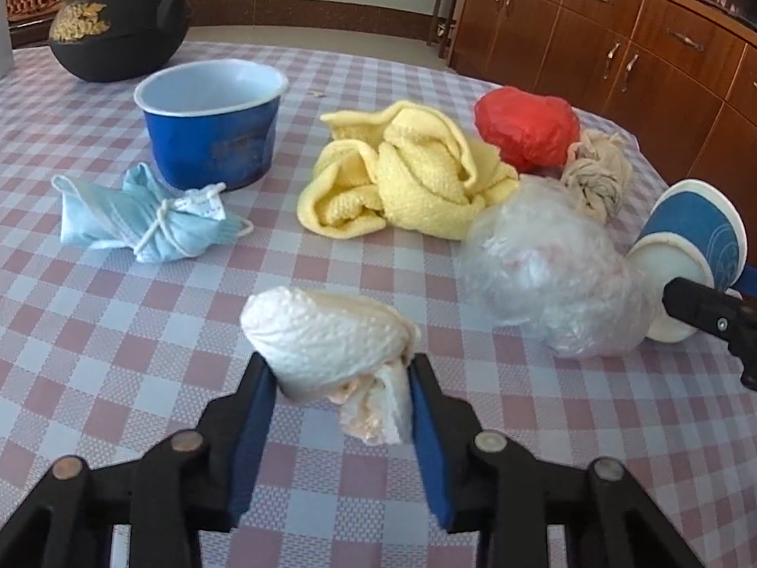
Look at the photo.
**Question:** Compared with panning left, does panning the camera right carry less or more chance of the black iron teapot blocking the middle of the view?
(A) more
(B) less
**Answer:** B

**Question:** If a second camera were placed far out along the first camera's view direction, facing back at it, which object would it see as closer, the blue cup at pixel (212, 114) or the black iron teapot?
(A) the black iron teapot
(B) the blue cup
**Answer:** A

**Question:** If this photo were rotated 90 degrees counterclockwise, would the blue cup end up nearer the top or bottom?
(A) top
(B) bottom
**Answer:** B

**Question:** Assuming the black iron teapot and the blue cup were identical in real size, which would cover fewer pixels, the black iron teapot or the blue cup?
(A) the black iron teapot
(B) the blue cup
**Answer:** A

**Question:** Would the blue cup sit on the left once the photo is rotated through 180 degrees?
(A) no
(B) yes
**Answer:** A

